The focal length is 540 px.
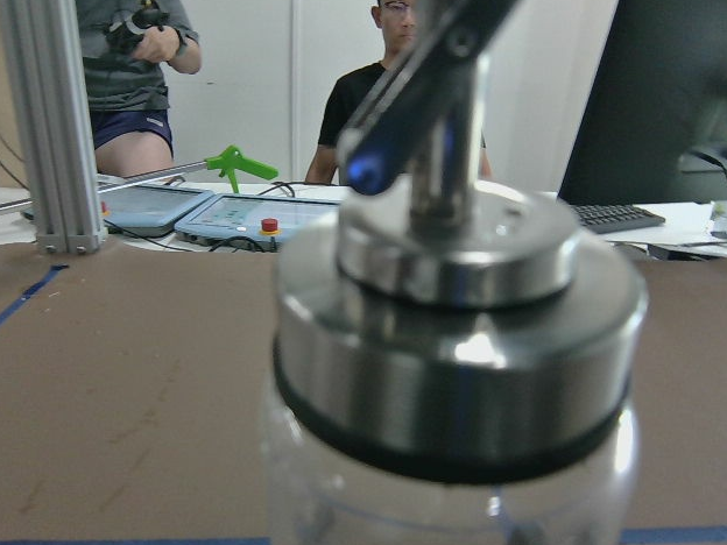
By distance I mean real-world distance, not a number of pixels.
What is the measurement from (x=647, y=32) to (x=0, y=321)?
0.769m

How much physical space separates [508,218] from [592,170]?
57.7 cm

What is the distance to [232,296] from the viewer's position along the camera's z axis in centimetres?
53.6

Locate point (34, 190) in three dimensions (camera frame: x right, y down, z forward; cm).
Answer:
(-34.7, -8.7, 56.9)

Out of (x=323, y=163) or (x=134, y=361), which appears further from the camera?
(x=323, y=163)

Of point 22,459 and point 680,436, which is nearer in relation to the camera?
point 22,459

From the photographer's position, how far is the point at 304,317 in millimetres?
211

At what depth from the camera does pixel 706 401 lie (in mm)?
412

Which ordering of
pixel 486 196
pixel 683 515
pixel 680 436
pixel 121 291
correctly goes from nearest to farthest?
pixel 486 196 → pixel 683 515 → pixel 680 436 → pixel 121 291

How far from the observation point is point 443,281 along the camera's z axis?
197 mm

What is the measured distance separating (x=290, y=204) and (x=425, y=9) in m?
0.911

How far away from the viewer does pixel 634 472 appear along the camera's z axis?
340mm

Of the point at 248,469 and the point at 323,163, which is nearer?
the point at 248,469

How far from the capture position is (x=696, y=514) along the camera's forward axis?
1.020 feet

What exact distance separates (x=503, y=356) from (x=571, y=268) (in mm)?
57

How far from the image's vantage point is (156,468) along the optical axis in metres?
0.327

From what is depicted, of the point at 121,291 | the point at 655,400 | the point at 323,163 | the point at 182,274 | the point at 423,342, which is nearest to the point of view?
the point at 423,342

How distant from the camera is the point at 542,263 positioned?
0.207 meters

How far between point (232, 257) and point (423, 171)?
0.459 m

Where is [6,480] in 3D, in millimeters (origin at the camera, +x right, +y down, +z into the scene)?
(-207, 121, 313)

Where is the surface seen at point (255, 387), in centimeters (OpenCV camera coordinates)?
(-8.1, 8.6, 40.5)

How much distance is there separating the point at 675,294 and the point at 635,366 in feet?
0.601

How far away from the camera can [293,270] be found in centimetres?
23.8
